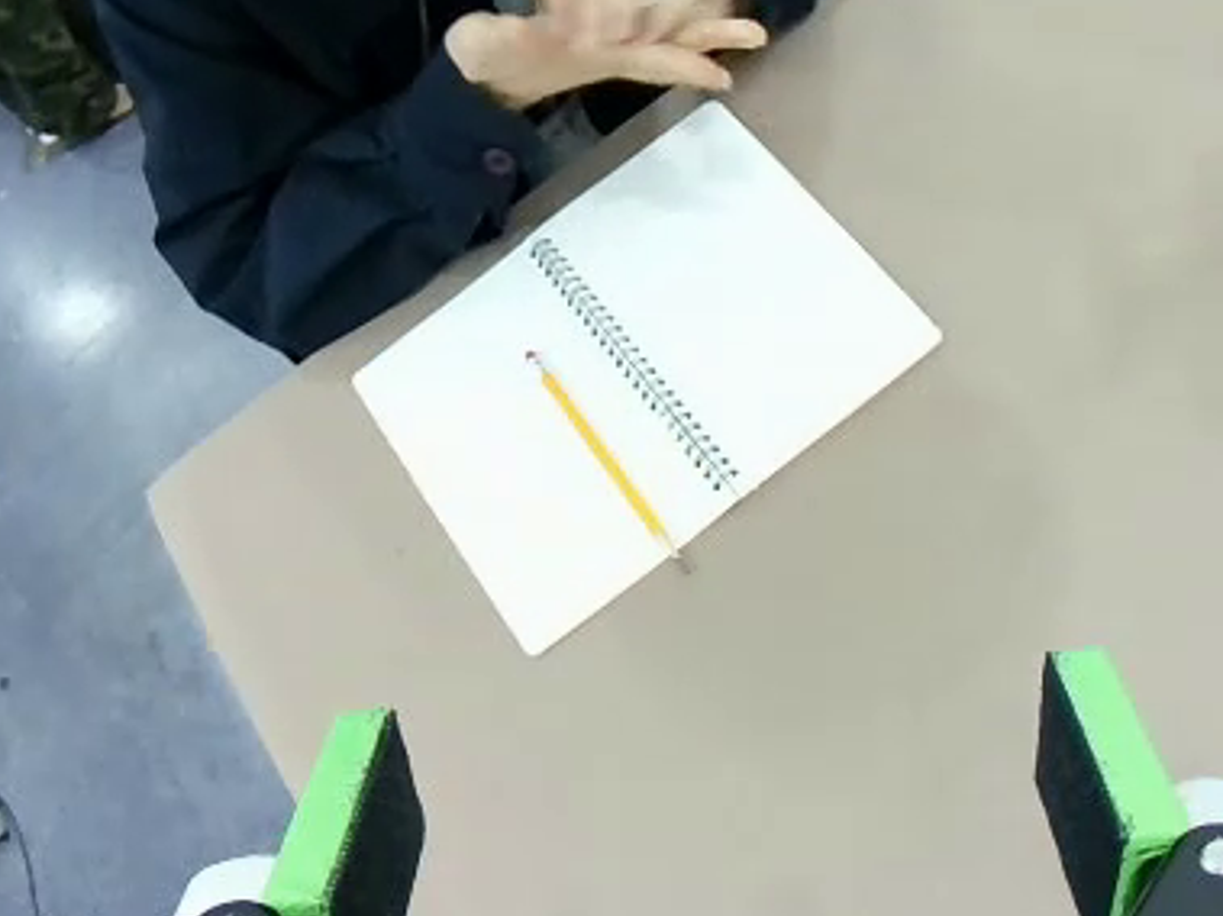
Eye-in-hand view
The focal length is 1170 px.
### Could you work out the distance between the spiral notebook at <717, 324> and the pencil at <643, 511>, in centimeters?
11.3 cm

### Tell me if the spiral notebook would slide into a 56 cm opening without touching the sides.
Yep

### What is the depth value of the pencil, in centimeters?
62.1 cm

### I'd like the distance from the camera to the spiral notebook. I need it in centimeters.
64.9 cm

